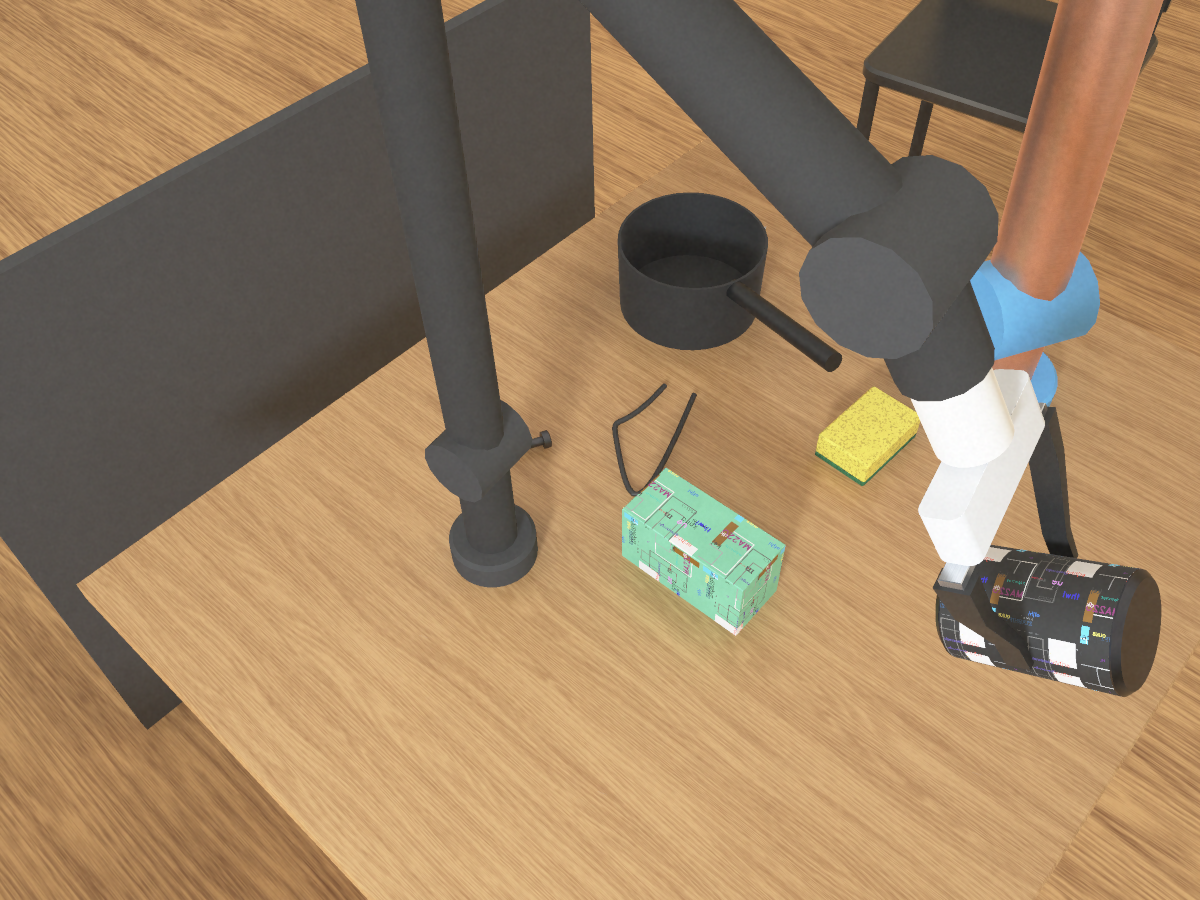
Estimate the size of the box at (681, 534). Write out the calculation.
Physical size ≈ 15.5 cm
Edges: (632, 500), (769, 596)
Size in the image = √((769 − 632)² + (596 − 500)²) = 167 px
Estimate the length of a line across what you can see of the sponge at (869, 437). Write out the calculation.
Physical size ≈ 7.0 cm
Edges: (844, 411), (891, 459)
Size in the image = √((891 − 844)² + (459 − 411)²) = 67 px
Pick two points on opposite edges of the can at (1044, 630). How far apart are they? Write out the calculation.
Physical size ≈ 7.1 cm
Edges: (1034, 675), (1062, 556)
Size in the image = √((1062 − 1034)² + (675 − 556)²) = 122 px
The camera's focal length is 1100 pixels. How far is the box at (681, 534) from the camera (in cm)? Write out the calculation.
Distance = focal length × physical size ÷ size in the image = 1100 × 15.5 ÷ 167 = 102.1 cm
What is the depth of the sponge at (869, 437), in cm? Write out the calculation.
Distance = focal length × physical size ÷ size in the image = 1100 × 7.0 ÷ 67 = 114.9 cm
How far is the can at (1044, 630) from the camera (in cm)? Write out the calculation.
Distance = focal length × physical size ÷ size in the image = 1100 × 7.1 ÷ 122 = 64.0 cm
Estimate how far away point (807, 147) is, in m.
0.48
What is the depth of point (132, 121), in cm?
276.3
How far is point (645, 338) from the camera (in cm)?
128.0
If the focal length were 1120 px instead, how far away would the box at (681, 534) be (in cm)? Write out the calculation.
Distance = focal length × physical size ÷ size in the image = 1120 × 15.5 ÷ 167 = 104.0 cm
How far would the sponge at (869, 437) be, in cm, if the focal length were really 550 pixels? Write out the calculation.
Distance = focal length × physical size ÷ size in the image = 550 × 7.0 ÷ 67 = 57.5 cm
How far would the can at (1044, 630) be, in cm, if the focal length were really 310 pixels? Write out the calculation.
Distance = focal length × physical size ÷ size in the image = 310 × 7.1 ÷ 122 = 18.0 cm
